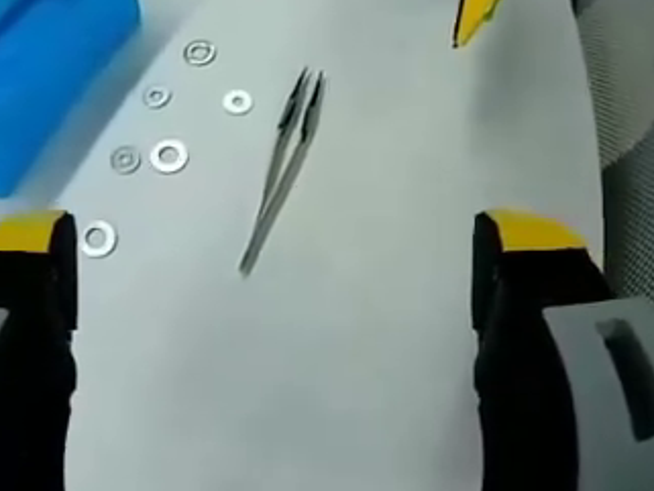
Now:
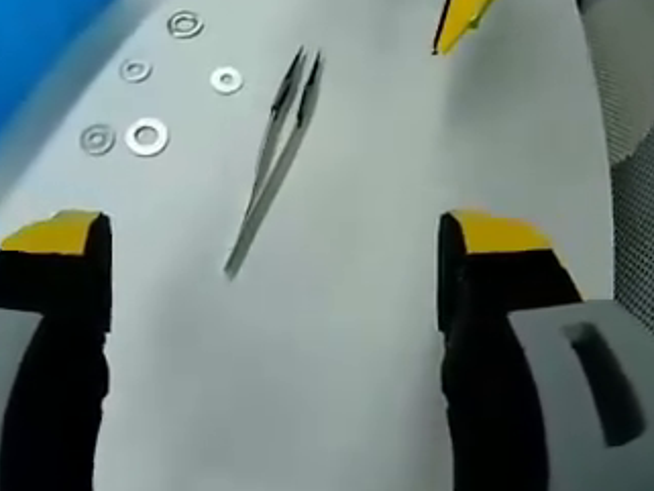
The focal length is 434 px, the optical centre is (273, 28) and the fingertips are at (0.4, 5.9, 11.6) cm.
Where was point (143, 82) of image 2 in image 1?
[164, 107]
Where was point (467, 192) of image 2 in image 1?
[493, 193]
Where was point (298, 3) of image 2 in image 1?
[303, 23]
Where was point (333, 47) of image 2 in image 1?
[335, 67]
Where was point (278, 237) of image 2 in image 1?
[290, 240]
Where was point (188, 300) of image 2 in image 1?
[206, 300]
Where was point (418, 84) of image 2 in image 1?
[420, 93]
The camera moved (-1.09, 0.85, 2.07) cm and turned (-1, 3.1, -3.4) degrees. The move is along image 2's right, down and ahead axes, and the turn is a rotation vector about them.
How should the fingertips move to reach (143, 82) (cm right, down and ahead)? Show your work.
In image 1: (164, 107)
Lens distortion: small
Without the rotation = (164, 107) rotated by (1, -3.1, 3.4) degrees = (135, 93)
Shift in y = 93 - 82 = 11 px
Pixels from centre = 93 - 28 = 65 px
Depth = (focal length * move down - pixels from centre * move ahead) / shift = (434 * 0.85 - 65 * 2.07) / 11 = (368.9 - 134.55) / 11 = 234.35 / 11 = 21.3 cm
Right of the camera: about -6.6 cm
Down from the camera: about 2.8 cm
From the fingertips = (right, down, depth) - fingertips = (-6.6, 2.8, 21.3) - (0.4, 5.9, 11.6) = (-7.0, -3.1, 9.7) cm
Between the fingers? no
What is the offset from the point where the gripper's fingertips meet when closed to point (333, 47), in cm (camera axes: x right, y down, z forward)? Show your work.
In image 1: (335, 67)
Lens distortion: small
Without the rotation = (335, 67) rotated by (1, -3.1, 3.4) degrees = (309, 62)
Shift in x = 309 - 333 = -24 px
Pixels from centre = 309 - 273 = 36 px
Depth = (focal length * move right - pixels from centre * move ahead) / shift = (434 * (-1.09) - 36 * 2.07) / (-24) = (-473.06 - 74.52) / (-24) = -547.58 / (-24) = 22.8 cm
Right of the camera = (x - centre x) * depth / focal length = (333 - 273) * 22.8 / 434 = 3.2 cm
Down from the camera = (y - centre y) * depth / focal length = (47 - 28) * 22.8 / 434 = 1.0 cm
From the fingertips = (right, down, depth) - fingertips = (3.2, 1.0, 22.8) - (0.4, 5.9, 11.6) = (2.8, -4.9, 11.2) cm
Between the fingers? no
